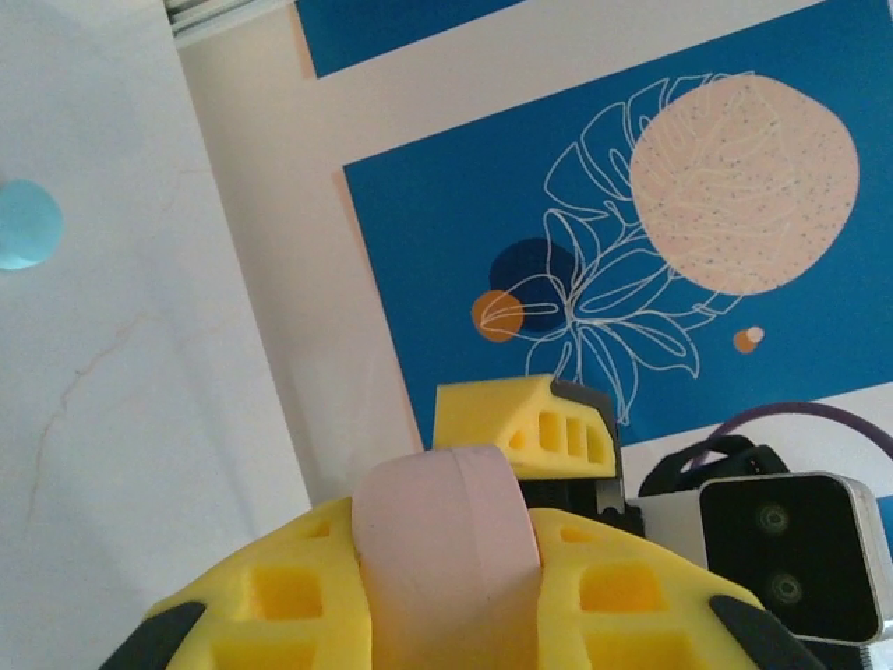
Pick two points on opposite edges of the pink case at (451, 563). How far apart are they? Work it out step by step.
Actual size ≈ 2.3 cm
Edges: (365, 576), (537, 552)
Size in pixels = √((537 − 365)² + (576 − 552)²) = 174 px
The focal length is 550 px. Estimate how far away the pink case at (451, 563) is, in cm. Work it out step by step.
Distance from the camera = focal length × actual size ÷ size in pixels = 550 × 2.3 ÷ 174 = 7.3 cm
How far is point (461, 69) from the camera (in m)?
0.641
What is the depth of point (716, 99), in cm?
60.5
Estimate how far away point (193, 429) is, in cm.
46.6
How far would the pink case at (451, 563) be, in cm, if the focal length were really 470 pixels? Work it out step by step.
Distance from the camera = focal length × actual size ÷ size in pixels = 470 × 2.3 ÷ 174 = 6.2 cm
